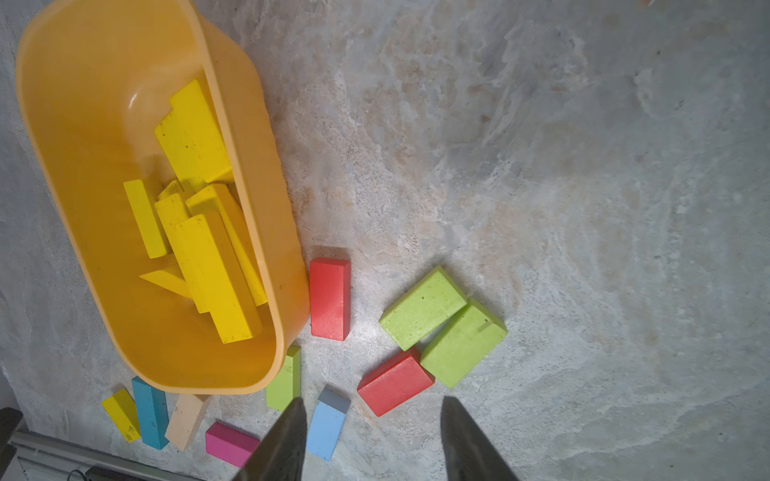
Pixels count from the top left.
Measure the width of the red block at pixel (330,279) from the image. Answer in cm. about 3.2 cm
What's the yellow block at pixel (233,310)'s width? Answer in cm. about 3.1 cm
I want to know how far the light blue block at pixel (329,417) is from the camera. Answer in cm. about 24.2 cm
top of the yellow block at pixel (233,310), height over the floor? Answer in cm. about 4.7 cm
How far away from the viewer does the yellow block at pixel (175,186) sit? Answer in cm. about 22.4 cm
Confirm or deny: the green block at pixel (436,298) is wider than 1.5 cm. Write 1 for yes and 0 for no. 1
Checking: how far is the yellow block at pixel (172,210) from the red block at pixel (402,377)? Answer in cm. about 21.6 cm
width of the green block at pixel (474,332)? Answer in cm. about 3.3 cm
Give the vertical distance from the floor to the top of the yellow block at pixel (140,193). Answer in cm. about 3.4 cm
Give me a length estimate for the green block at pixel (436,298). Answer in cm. about 6.1 cm
